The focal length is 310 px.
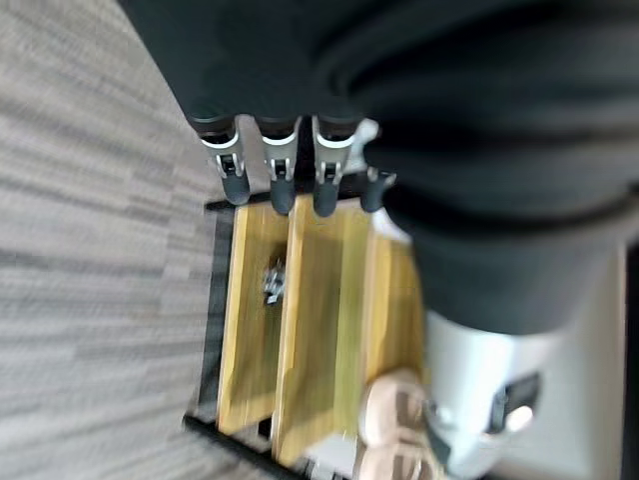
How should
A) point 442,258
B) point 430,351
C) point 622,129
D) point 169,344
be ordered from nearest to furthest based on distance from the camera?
point 622,129 < point 442,258 < point 430,351 < point 169,344

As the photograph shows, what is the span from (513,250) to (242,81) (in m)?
0.070

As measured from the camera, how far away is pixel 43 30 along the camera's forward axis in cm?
48.6

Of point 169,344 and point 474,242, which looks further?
point 169,344

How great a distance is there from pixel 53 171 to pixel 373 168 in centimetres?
64.6

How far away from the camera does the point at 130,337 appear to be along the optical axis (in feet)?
2.043

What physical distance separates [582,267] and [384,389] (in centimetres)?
45.4

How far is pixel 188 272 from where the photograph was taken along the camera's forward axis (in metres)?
0.713

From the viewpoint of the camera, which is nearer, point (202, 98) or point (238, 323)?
point (202, 98)

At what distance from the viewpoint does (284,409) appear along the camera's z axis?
58.0 cm

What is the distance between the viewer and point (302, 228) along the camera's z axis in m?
0.607

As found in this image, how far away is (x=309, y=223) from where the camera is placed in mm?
623

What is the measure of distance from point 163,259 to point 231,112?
0.671 meters

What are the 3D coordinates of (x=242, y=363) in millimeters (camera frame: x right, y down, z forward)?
(-198, 244, 725)

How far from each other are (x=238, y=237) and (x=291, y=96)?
0.679 meters

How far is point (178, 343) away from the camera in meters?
0.704

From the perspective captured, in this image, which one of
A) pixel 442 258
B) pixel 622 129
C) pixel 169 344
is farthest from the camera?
pixel 169 344

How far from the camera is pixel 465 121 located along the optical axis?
54mm

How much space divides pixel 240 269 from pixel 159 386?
0.304m

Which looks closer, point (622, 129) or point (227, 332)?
point (622, 129)

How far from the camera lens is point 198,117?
0.086 metres

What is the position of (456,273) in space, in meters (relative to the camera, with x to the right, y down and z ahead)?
(0.032, 0.004, 0.076)

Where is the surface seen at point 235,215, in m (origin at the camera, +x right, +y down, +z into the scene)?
(-0.226, -0.108, 0.763)
